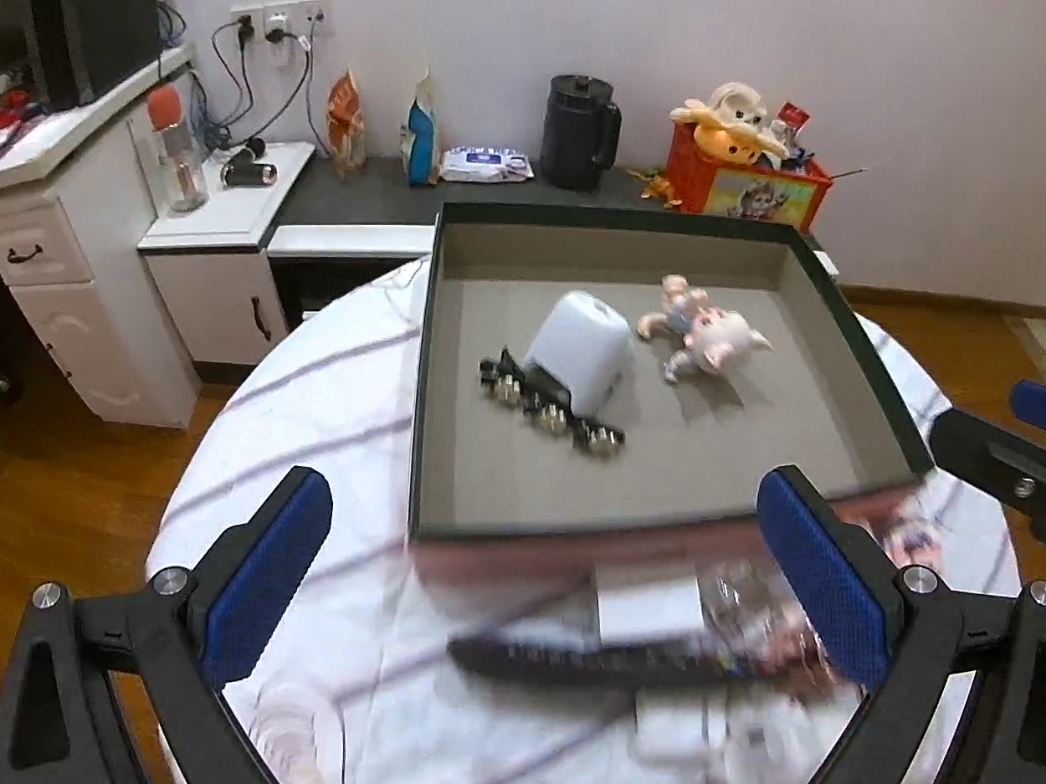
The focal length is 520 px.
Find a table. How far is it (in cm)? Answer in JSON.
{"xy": [319, 408], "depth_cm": 27.9}
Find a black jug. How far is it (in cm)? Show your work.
Pixel: (578, 132)
Endpoints: (543, 128), (619, 138)
Size in pixels = √((619 − 543)² + (138 − 128)²) = 77 px
True size ≈ 15.5 cm
Depth = focal length × true size ÷ size in pixels = 520 × 15.5 ÷ 77 = 104.7 cm
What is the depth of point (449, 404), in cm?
28.9
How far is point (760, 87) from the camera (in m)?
1.05
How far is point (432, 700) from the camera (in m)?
0.18
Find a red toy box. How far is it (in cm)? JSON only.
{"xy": [750, 178], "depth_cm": 95.8}
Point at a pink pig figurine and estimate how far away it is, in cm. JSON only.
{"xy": [708, 337], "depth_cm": 29.4}
